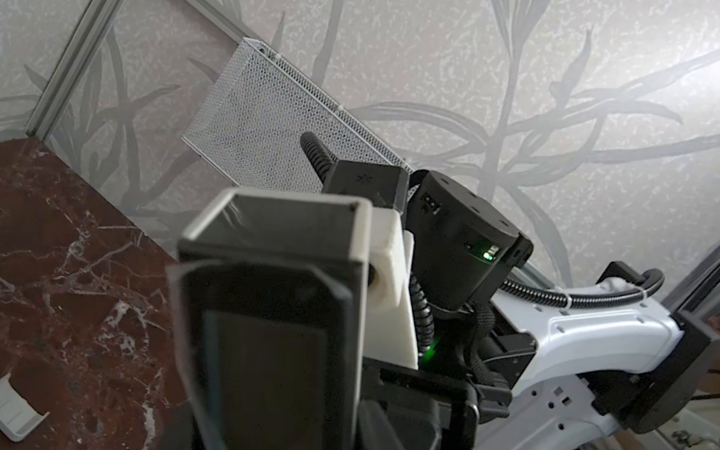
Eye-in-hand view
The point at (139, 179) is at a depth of 30.1 inches.
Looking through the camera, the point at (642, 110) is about 28.8 inches away.
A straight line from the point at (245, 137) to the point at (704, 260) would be 29.1 inches long.
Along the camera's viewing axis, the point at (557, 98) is 28.6 inches out.
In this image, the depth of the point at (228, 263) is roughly 2.4 inches.
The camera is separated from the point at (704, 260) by 31.2 inches.
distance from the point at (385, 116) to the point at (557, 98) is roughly 10.2 inches
